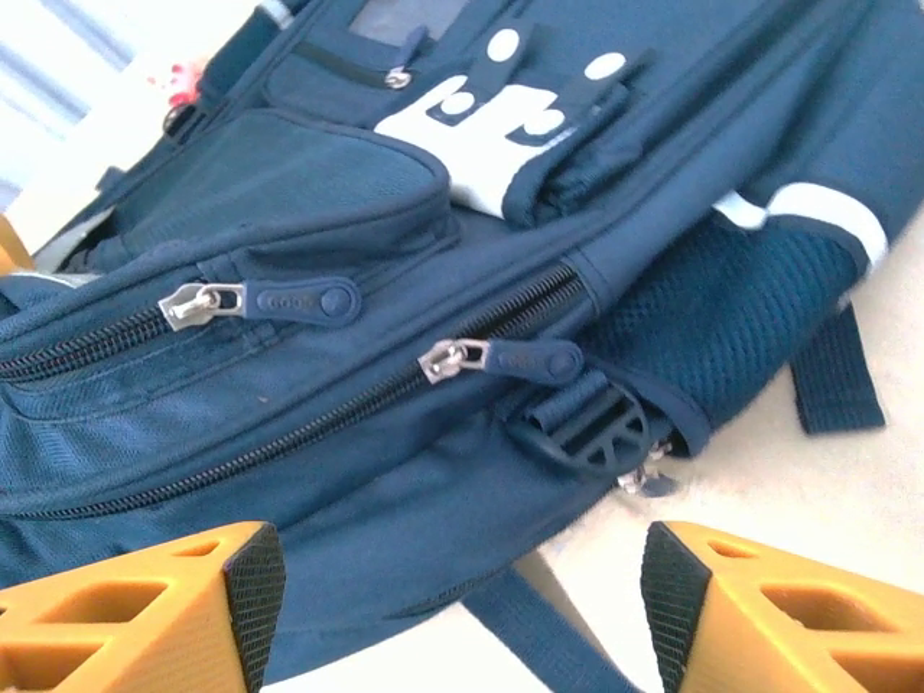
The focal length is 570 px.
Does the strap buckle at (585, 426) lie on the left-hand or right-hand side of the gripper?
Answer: right
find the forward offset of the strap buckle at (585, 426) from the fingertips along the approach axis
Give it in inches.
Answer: 2.5
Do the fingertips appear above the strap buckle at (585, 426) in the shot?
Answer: no
